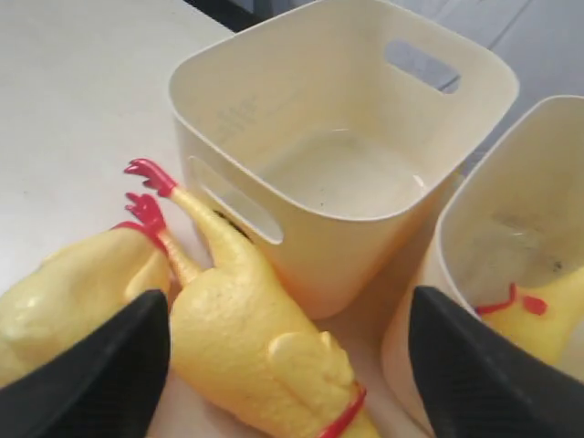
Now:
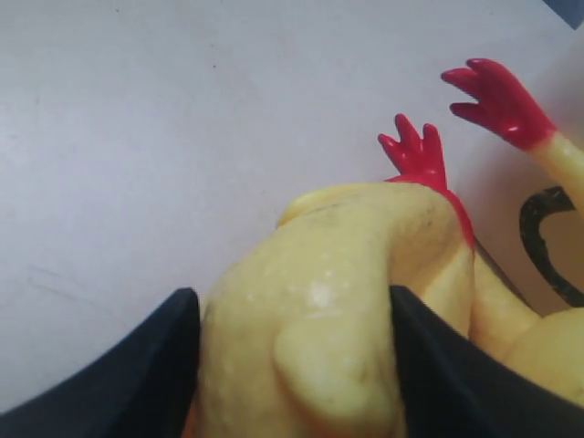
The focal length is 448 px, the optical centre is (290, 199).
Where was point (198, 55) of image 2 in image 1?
[14, 187]
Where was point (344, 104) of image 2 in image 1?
[120, 187]
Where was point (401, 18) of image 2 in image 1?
[167, 113]
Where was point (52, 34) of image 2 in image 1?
out of view
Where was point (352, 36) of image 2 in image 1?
[128, 139]
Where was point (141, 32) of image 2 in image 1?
out of view
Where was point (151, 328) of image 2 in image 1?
on the gripper
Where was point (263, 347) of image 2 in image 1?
out of view
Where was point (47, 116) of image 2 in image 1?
out of view
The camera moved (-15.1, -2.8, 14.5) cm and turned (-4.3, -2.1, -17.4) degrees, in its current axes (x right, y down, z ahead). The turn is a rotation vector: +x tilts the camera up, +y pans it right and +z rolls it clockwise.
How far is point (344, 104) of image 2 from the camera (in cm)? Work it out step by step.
In image 1: (120, 187)
Lens distortion: small
With the camera's turn undone = (120, 187) rotated by (4.3, 2.1, 17.4) degrees = (153, 106)
Disparity in x = 153 - 344 = -191 px
Pixels from centre = 153 - 290 = -137 px
Depth = (focal length * move right - pixels from centre * move ahead) / disparity = (448 * (-15.1) - (-137) * 14.5) / (-191) = (-6764.8 - (-1986.5)) / (-191) = -4778.3 / (-191) = 25.0 cm
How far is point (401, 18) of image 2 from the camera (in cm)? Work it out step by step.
In image 1: (167, 113)
Lens distortion: small
With the camera's turn undone = (167, 113) rotated by (4.3, 2.1, 17.4) degrees = (219, 48)
Disparity in x = 219 - 401 = -182 px
Pixels from centre = 219 - 290 = -71 px
Depth = (focal length * move right - pixels from centre * move ahead) / disparity = (448 * (-15.1) - (-71) * 14.5) / (-182) = (-6764.8 - (-1029.5)) / (-182) = -5735.3 / (-182) = 31.5 cm
